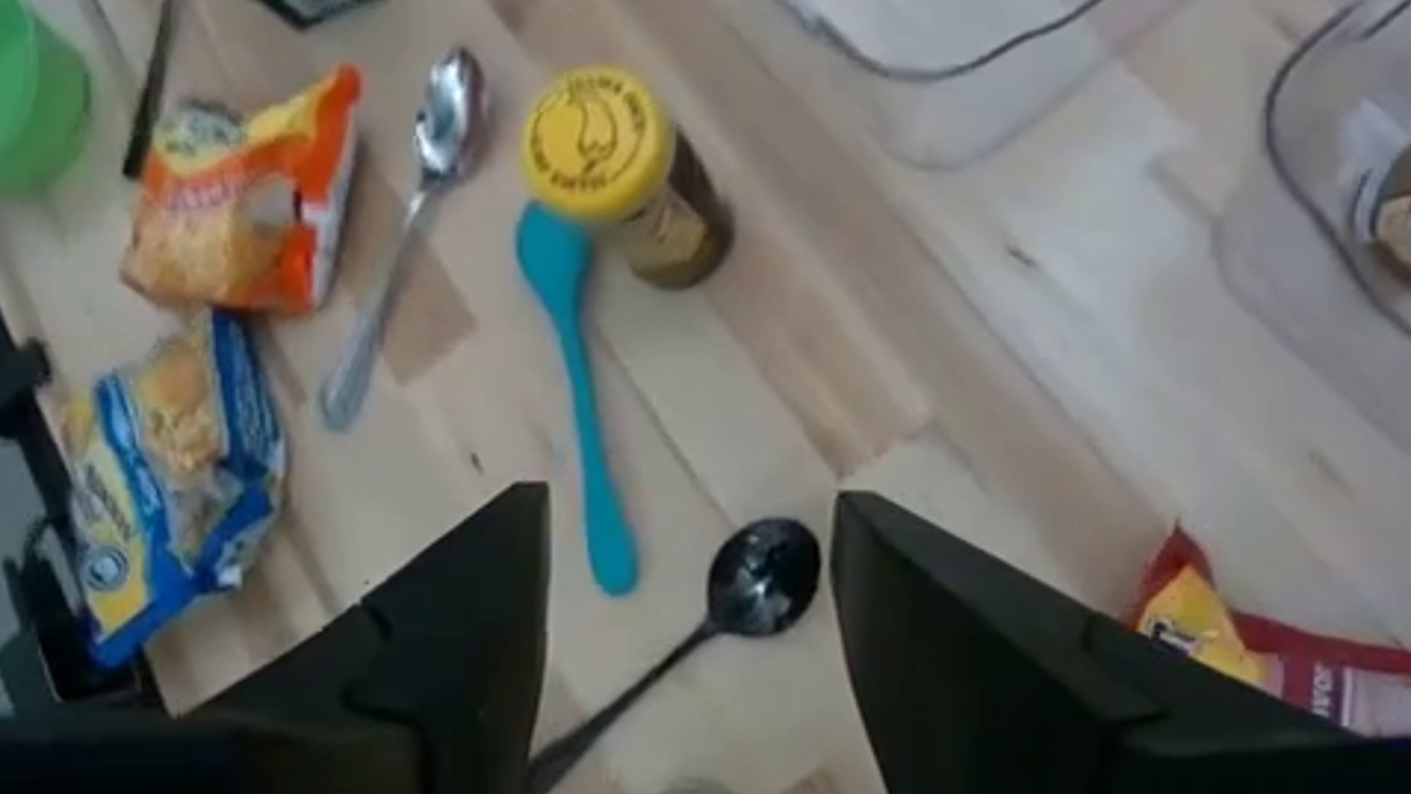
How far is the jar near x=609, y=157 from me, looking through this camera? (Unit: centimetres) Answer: 29.8
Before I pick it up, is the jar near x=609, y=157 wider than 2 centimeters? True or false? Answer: true
